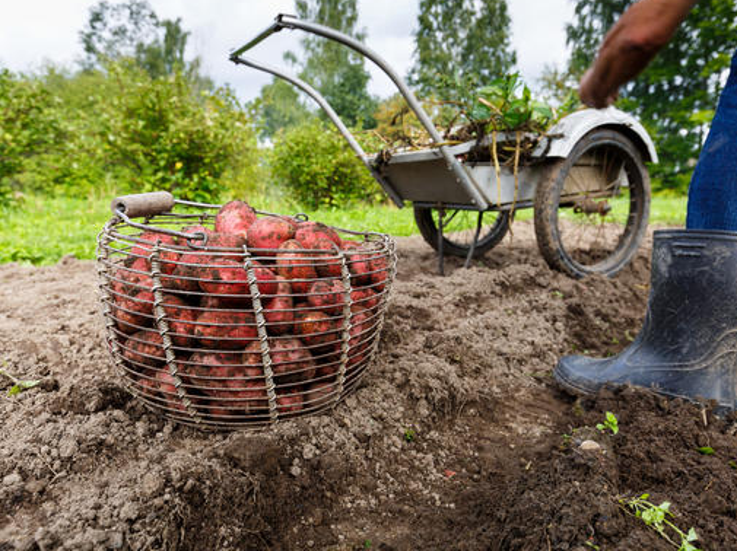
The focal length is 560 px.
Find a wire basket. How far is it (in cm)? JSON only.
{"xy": [240, 309], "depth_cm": 65.6}
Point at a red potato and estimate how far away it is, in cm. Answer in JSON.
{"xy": [235, 279], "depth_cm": 65.3}
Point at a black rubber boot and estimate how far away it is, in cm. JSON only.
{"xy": [692, 319], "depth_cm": 78.7}
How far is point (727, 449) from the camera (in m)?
0.688
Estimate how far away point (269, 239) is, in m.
0.713
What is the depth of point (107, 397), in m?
0.754
